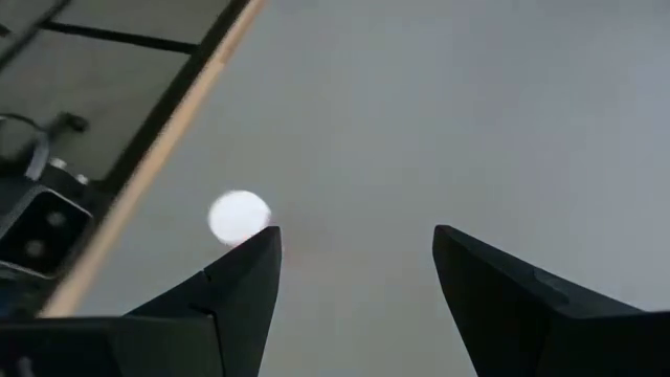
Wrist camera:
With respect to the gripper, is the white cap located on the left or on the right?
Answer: Left.
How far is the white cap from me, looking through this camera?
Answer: Around 154 millimetres.
